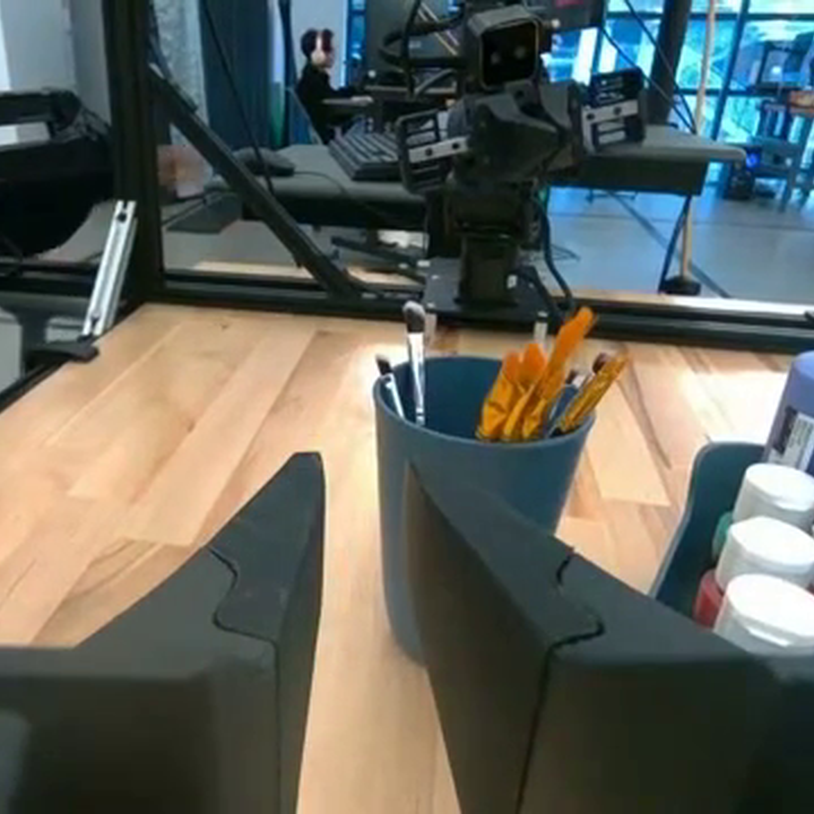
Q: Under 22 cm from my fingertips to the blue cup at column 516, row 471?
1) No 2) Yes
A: 2)
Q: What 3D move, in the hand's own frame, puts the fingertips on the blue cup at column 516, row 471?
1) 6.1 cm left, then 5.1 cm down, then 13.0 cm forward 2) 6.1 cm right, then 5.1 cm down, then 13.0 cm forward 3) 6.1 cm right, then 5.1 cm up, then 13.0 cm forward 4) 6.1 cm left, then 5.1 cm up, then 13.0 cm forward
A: 2)
